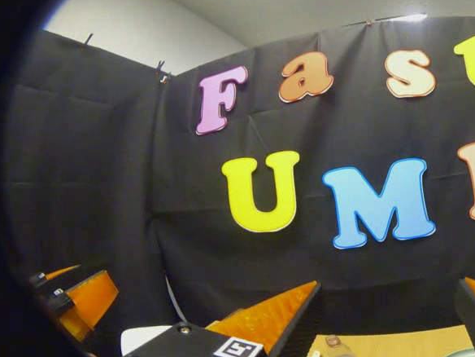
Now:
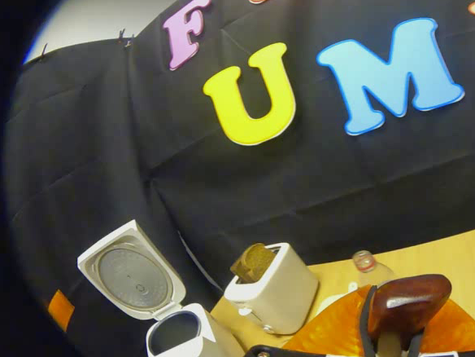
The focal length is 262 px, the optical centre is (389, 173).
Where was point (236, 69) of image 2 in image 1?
[253, 162]
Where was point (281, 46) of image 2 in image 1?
[295, 156]
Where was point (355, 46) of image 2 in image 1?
[356, 174]
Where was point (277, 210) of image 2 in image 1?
[262, 286]
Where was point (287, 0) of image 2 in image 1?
[310, 109]
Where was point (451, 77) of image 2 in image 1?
[428, 216]
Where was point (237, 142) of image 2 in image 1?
[240, 224]
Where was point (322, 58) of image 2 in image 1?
[327, 178]
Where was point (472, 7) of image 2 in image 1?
[460, 151]
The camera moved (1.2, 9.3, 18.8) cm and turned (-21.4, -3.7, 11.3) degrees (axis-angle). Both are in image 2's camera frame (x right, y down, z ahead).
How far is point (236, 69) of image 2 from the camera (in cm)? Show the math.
Same point in image 1: (253, 162)
Lens distortion: too large to triangulate
Depth ≈ 66.9 cm
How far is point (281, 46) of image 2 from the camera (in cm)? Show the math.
Same point in image 1: (295, 156)
Lens distortion: too large to triangulate
Depth ≈ 65.1 cm
